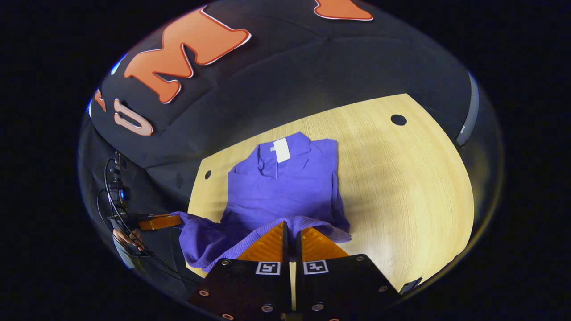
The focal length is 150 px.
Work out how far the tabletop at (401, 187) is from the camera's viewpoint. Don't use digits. twenty-five centimetres
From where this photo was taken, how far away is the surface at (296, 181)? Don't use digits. thirty-nine centimetres
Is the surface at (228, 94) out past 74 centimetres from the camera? no
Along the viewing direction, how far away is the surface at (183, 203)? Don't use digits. one hundred five centimetres
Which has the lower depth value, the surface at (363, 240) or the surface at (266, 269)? the surface at (266, 269)
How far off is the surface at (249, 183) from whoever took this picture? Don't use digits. forty-six centimetres
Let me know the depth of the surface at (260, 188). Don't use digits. forty-three centimetres
